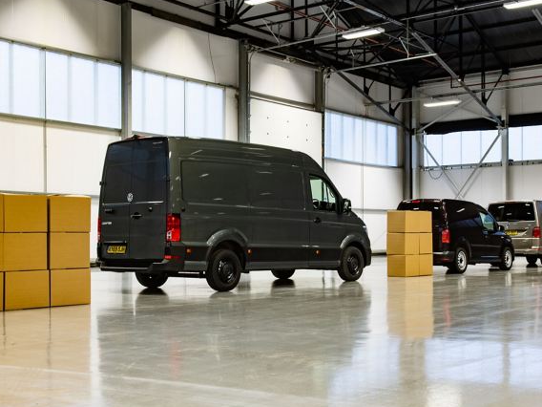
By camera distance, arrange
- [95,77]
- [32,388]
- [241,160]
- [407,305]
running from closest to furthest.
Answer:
1. [32,388]
2. [407,305]
3. [241,160]
4. [95,77]

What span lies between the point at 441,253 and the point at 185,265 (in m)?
8.37

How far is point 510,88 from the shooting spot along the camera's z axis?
102 feet

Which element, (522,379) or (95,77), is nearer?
(522,379)

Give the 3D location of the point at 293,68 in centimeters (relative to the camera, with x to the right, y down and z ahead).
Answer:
(83, -501, 2808)

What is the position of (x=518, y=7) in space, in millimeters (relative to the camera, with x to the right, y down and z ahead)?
(6392, -5063, 19389)

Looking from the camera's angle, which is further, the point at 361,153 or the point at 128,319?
the point at 361,153

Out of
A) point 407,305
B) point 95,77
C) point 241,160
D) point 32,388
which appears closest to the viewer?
point 32,388

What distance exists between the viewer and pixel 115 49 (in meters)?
21.6

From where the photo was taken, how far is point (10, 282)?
30.6ft

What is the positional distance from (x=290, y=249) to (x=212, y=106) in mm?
12401

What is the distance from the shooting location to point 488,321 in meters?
8.21

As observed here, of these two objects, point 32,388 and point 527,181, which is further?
point 527,181

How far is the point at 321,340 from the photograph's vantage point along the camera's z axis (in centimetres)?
673

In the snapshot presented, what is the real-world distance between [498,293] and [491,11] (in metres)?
19.2

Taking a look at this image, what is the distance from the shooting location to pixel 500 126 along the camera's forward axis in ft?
108

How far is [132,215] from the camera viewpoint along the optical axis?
11486 millimetres

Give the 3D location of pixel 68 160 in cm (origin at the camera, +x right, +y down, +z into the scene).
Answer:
(-541, -113, 2035)

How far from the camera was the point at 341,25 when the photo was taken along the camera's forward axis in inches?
1141

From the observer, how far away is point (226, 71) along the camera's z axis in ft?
82.3

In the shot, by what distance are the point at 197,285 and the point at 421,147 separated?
2361 cm

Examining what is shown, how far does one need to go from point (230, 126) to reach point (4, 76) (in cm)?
816

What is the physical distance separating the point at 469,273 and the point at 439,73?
18111 millimetres
